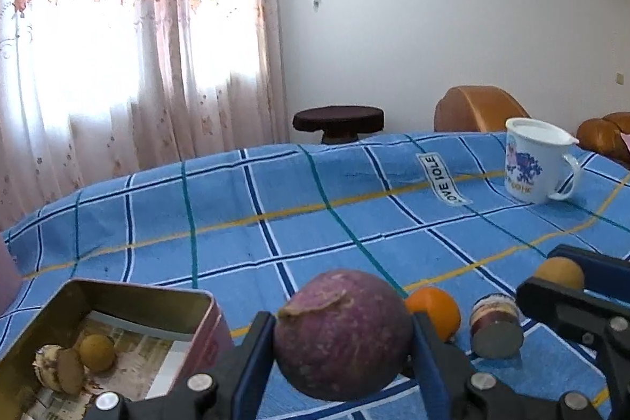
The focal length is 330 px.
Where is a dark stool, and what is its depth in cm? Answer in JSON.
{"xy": [340, 123], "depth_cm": 194.3}
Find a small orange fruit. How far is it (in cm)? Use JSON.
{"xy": [432, 301], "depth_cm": 19.7}
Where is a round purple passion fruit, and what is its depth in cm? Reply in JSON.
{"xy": [343, 332], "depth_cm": 9.2}
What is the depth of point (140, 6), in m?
0.871
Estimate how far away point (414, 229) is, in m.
0.329
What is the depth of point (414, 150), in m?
0.418
